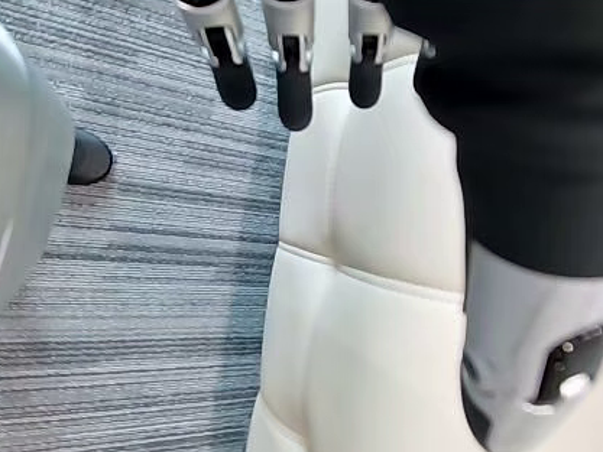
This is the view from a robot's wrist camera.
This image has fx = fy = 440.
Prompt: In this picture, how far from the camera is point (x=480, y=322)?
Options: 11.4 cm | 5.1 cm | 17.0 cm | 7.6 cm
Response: 7.6 cm

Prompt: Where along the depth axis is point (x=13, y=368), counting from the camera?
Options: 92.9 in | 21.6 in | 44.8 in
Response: 21.6 in

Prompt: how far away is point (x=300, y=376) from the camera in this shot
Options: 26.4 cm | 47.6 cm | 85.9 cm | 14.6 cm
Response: 47.6 cm

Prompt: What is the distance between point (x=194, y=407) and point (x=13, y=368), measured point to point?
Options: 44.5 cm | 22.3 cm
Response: 22.3 cm

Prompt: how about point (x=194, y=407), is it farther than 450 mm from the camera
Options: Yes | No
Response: Yes

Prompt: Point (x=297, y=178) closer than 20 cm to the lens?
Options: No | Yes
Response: No

